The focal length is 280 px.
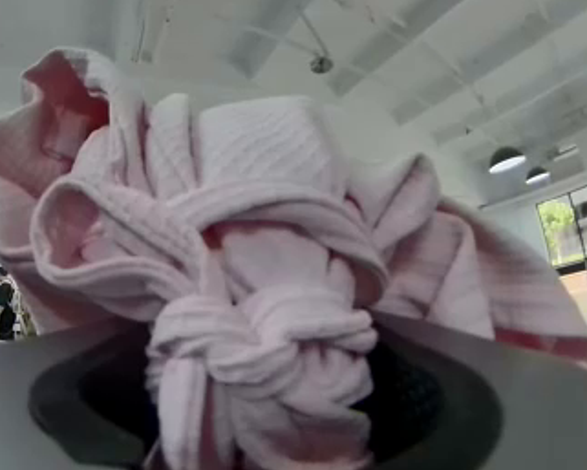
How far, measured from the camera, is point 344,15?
225.9cm

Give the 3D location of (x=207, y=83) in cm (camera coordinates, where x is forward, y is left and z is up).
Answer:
(246.5, 88.8, 155.4)

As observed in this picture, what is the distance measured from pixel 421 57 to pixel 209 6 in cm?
288.3

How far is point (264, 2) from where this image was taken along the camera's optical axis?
1935 millimetres

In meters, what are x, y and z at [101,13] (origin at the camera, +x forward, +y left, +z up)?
(1.476, 1.601, 1.770)

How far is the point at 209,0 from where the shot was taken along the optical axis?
176.3cm

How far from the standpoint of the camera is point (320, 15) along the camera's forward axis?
2197 mm

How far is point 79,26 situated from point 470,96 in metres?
5.423

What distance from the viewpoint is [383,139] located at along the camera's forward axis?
4.235 metres

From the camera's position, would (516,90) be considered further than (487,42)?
Yes

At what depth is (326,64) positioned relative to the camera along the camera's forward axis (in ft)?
6.268

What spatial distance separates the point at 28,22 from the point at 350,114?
404.7cm

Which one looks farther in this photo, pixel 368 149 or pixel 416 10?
pixel 368 149

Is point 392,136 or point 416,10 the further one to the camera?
point 392,136

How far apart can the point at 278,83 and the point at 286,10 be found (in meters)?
1.054

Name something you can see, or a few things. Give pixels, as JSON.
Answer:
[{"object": "knot", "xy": [266, 337]}]

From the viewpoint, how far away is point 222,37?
2.248m

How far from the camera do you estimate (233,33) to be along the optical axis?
7.331ft
